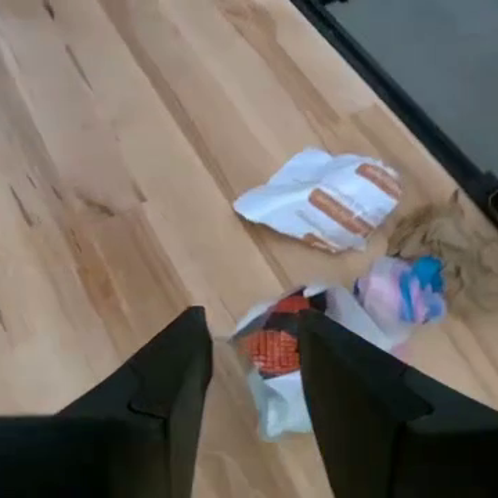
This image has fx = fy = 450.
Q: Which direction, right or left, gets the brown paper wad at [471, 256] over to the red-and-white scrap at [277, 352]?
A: Left
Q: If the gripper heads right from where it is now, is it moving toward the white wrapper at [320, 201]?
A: Yep
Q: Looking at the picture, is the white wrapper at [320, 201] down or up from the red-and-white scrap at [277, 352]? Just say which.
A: Up
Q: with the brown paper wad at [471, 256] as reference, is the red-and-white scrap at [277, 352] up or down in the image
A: Down
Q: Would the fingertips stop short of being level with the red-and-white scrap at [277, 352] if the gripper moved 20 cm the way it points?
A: Nope
